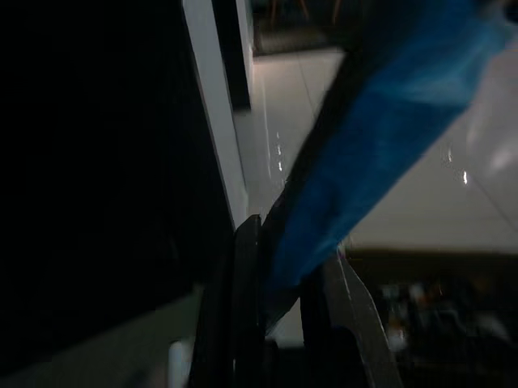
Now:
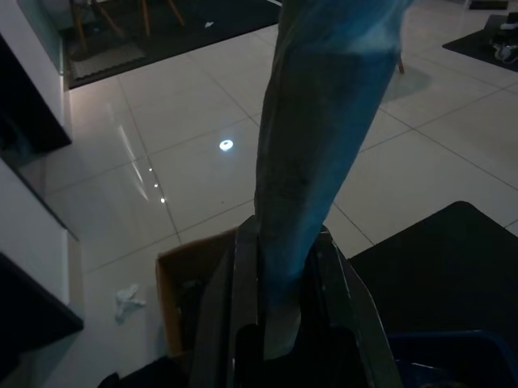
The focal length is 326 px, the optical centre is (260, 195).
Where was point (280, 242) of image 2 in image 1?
on the gripper
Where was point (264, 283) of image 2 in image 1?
on the gripper
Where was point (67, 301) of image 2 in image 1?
hidden
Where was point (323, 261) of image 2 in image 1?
on the gripper
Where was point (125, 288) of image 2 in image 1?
hidden
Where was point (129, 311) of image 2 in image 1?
hidden
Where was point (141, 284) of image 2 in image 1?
hidden
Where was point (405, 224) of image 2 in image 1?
out of view
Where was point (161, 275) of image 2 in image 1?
hidden
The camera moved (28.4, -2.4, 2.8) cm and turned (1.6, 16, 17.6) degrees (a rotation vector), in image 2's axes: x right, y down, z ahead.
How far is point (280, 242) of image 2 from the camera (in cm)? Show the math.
Match in image 1: it moves with the camera, so can't triangulate
Estimated depth ~ 6.9 cm
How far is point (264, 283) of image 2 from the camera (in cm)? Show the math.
Match in image 1: it moves with the camera, so can't triangulate
Estimated depth ~ 7.9 cm
